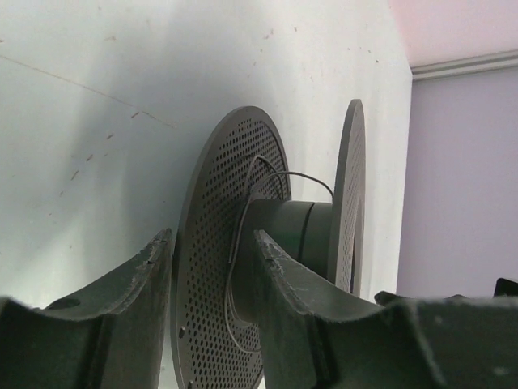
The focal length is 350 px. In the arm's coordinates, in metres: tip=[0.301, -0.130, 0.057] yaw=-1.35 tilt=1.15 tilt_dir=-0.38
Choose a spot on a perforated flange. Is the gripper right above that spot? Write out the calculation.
Perforated flange: pixel (213, 365)
Where the gripper would land: (135, 230)
Offset right in the picture ≈ 0.036 m
Offset up in the picture ≈ -0.079 m
Picture right, in the arm's axes = (cos(yaw), sin(yaw)) = (cos(-1.35), sin(-1.35)) = (0.219, -0.976)
Picture up, in the arm's axes = (-sin(yaw), cos(yaw)) = (0.976, 0.219)
Move = offset right · picture right + offset up · picture up = 0.036 · (0.219, -0.976) + (-0.079) · (0.976, 0.219) = (-0.069, -0.052) m
New position = tip + move = (0.301, -0.130) + (-0.069, -0.052) = (0.232, -0.182) m
Distance to move = √((-0.069)² + (-0.052)²) = 0.086 m
Lined up (within 0.02 m)? 0.086 ≥ 0.02, so no
